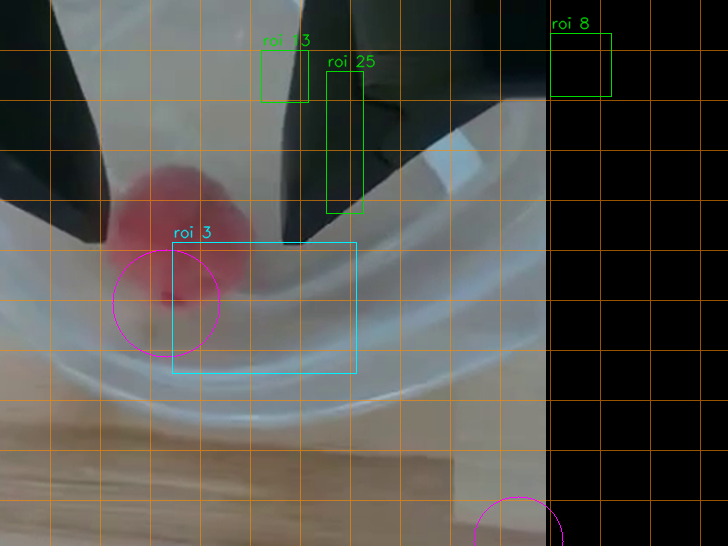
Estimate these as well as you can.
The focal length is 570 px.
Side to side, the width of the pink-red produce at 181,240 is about 1.3in.
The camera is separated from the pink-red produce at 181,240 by 5.4in.
